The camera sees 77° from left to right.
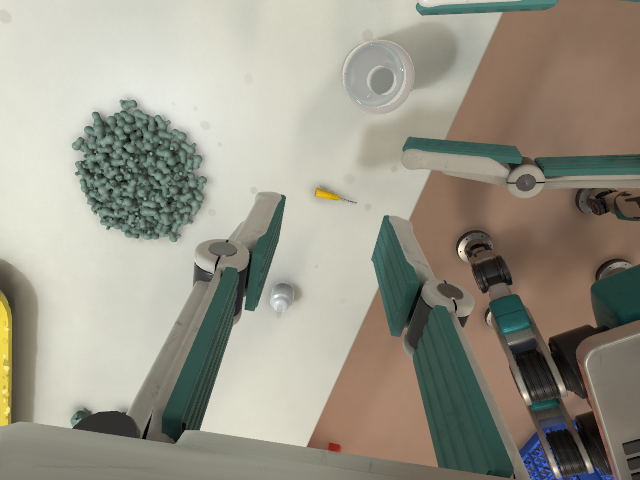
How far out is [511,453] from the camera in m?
0.080

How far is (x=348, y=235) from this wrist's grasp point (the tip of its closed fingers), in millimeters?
125

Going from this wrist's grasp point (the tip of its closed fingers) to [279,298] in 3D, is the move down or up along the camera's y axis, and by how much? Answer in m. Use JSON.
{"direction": "down", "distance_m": 0.042}

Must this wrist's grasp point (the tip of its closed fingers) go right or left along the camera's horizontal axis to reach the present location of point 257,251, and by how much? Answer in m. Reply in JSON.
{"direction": "left", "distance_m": 0.025}

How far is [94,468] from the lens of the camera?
0.044 m

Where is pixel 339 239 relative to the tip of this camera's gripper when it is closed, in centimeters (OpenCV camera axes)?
(1.0, -0.3, 12.5)

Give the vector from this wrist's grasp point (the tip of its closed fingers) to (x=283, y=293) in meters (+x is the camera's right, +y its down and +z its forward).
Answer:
(-0.032, 0.038, 0.131)

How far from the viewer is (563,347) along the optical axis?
67.7 centimetres

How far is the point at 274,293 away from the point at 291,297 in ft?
0.044

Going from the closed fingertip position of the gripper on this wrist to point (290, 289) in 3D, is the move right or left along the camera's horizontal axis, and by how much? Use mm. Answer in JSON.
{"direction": "left", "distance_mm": 27}

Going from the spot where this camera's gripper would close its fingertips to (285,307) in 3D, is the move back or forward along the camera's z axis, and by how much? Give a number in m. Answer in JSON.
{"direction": "forward", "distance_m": 0.130}

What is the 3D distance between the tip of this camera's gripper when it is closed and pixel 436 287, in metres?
0.055

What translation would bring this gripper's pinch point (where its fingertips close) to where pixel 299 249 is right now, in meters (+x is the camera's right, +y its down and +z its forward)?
(-0.020, 0.005, 0.130)

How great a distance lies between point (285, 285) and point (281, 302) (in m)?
0.017

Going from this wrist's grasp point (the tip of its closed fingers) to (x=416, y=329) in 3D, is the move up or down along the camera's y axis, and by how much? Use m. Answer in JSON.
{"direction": "down", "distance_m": 0.027}

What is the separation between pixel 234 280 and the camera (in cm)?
11.7

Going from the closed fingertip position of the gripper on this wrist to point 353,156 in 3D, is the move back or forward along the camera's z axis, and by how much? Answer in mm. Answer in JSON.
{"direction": "forward", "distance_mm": 98}

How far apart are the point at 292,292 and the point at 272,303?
1.8 cm

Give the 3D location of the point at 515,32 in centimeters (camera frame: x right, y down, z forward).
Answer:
(43.4, -46.0, 88.5)

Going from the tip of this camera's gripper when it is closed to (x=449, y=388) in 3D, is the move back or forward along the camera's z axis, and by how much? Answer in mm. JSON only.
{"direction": "back", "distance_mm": 70}
